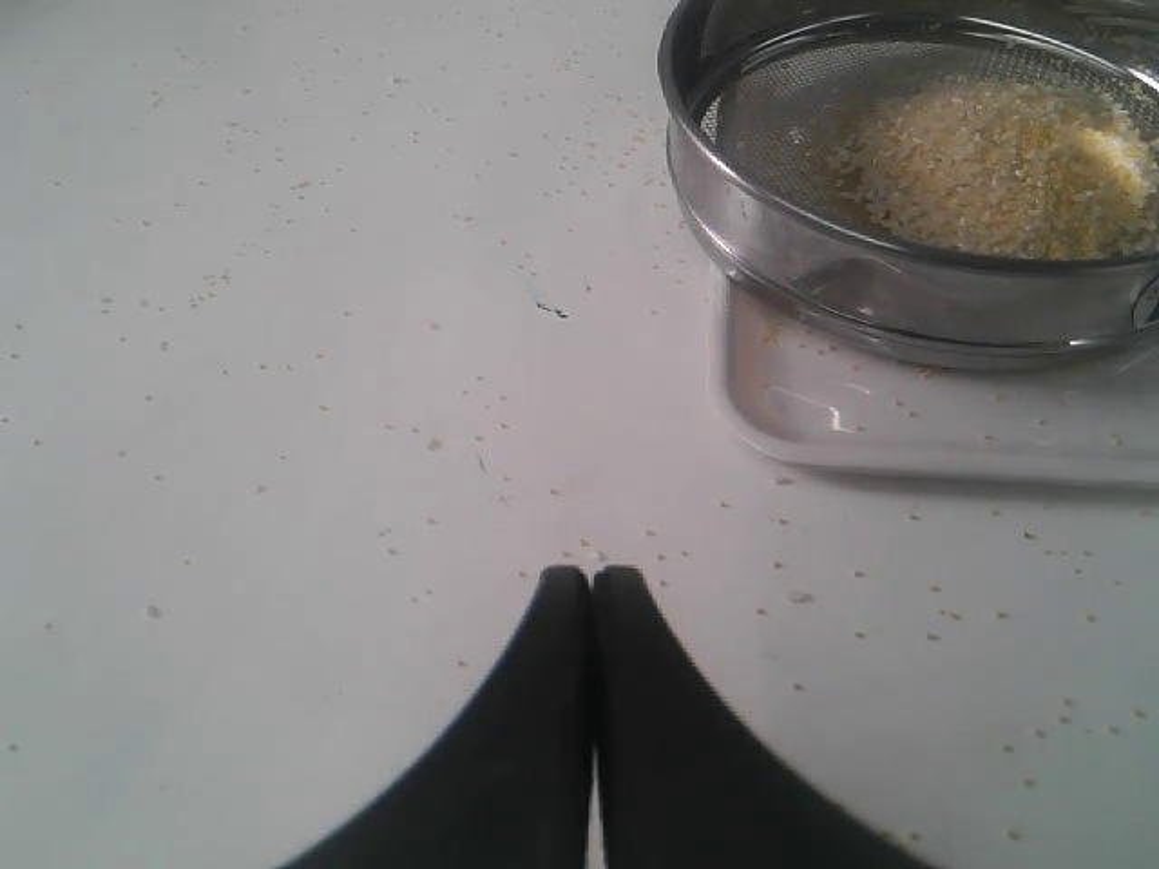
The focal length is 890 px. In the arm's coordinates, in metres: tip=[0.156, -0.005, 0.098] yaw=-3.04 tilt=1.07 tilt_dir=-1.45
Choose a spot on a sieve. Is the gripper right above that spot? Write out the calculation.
Sieve: at (766, 80)
Spot straight below the gripper: (607, 855)
Offset right in the image: about 0.073 m
Offset up in the image: about 0.287 m
Image right, in the arm's axes = (cos(yaw), sin(yaw)) = (cos(-3.04), sin(-3.04)) = (-0.995, -0.101)
Image up, in the arm's axes = (-sin(yaw), cos(yaw)) = (0.101, -0.995)
Move = offset right * image right + offset up * image up = 0.073 * (-0.995, -0.101) + 0.287 * (0.101, -0.995) = (-0.044, -0.293) m
Target = tip + move = (0.156, -0.005) + (-0.044, -0.293) = (0.112, -0.298) m
Length of the move = sqrt((-0.044)^2 + (-0.293)^2) = 0.296 m
Lined up (within 0.02 m)? 0.296 >= 0.02, so no
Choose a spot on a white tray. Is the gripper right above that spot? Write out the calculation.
White tray: at (815, 402)
Spot straight below the gripper: (607, 855)
Offset right in the image: about 0.068 m
Offset up in the image: about 0.128 m
Image right, in the arm's axes = (cos(yaw), sin(yaw)) = (cos(-3.04), sin(-3.04)) = (-0.995, -0.101)
Image up, in the arm's axes = (-sin(yaw), cos(yaw)) = (0.101, -0.995)
Move = offset right * image right + offset up * image up = 0.068 * (-0.995, -0.101) + 0.128 * (0.101, -0.995) = (-0.055, -0.134) m
Target = tip + move = (0.156, -0.005) + (-0.055, -0.134) = (0.101, -0.139) m
Length of the move = sqrt((-0.055)^2 + (-0.134)^2) = 0.145 m
Lined up (within 0.02 m)? 0.145 >= 0.02, so no
